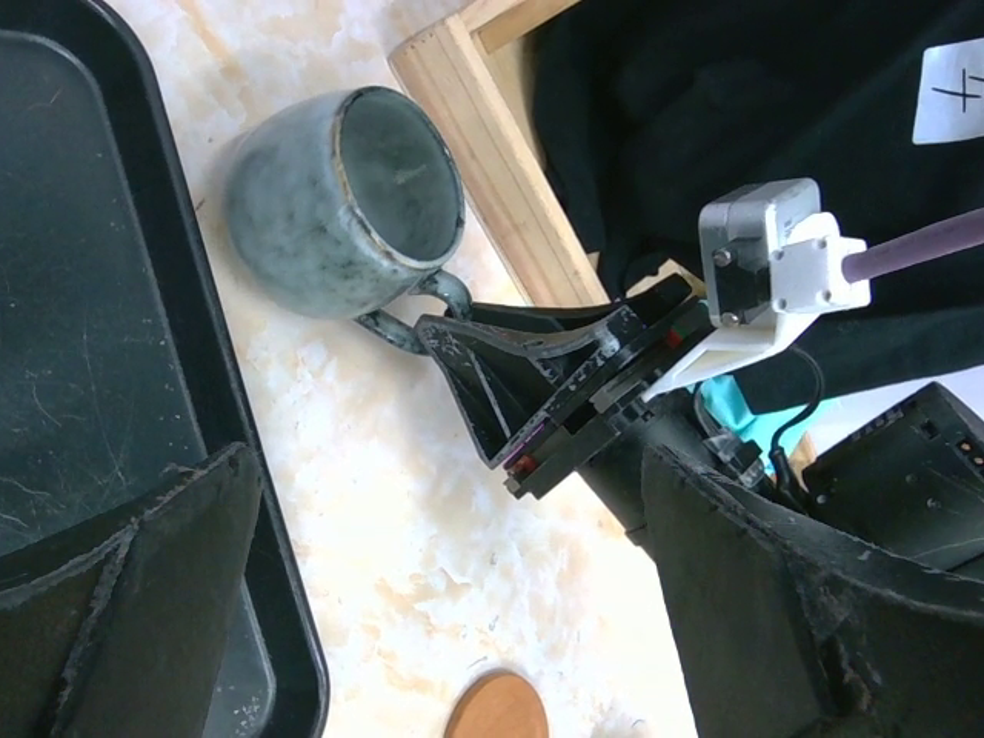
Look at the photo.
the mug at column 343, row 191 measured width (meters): 0.102
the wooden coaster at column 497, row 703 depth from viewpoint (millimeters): 394
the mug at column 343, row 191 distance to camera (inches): 9.7
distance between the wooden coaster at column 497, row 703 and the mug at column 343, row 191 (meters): 0.311
